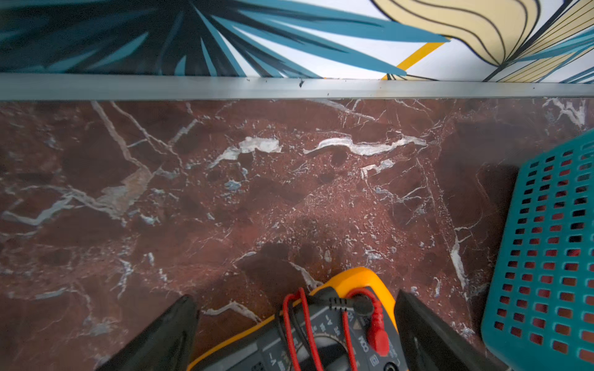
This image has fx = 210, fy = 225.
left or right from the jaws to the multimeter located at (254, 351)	left
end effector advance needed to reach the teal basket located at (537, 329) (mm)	27
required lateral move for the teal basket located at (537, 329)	right
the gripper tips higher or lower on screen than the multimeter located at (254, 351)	higher
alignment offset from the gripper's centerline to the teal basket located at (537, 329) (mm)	174 right; 67 down
